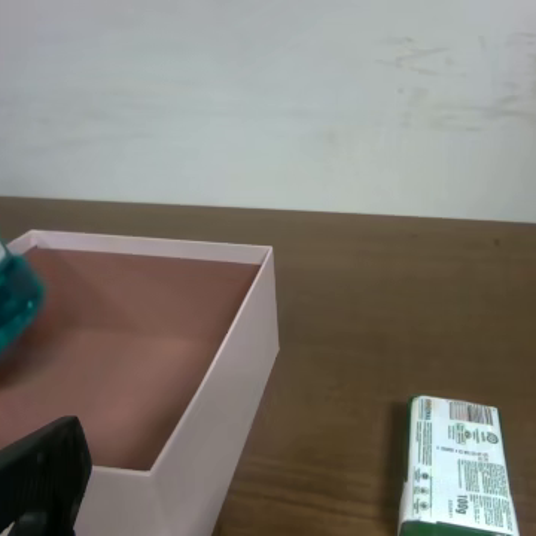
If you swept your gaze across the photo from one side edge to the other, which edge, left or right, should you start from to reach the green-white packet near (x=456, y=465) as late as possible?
left
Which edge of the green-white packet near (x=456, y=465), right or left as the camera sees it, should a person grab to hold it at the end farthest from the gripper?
right
